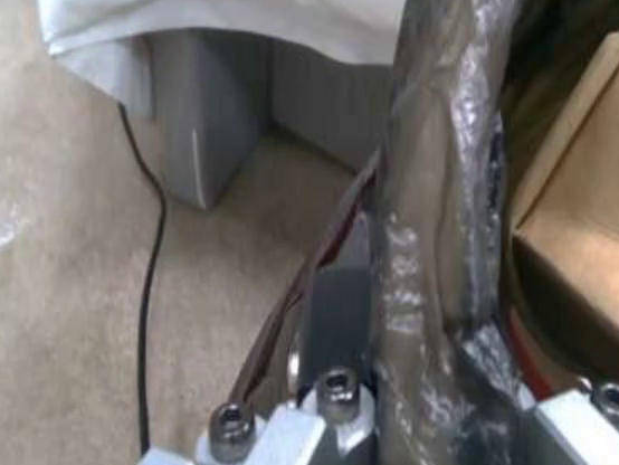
[request] is pixel x=297, y=444 nearer to camera compared to pixel x=235, y=134
Return a boolean.
[reply] true
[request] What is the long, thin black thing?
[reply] A cable
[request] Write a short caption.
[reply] A gripper's view of crinkled plastic beside a cardboard box.
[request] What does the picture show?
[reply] A wrist or gripper camera looks down past metal bolts at shiny crinkled plastic, a brown cardboard box, and a beige floor with a black cable on it.
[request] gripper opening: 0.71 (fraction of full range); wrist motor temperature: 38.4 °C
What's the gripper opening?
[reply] The gripper opening is 0.71 of its full range.
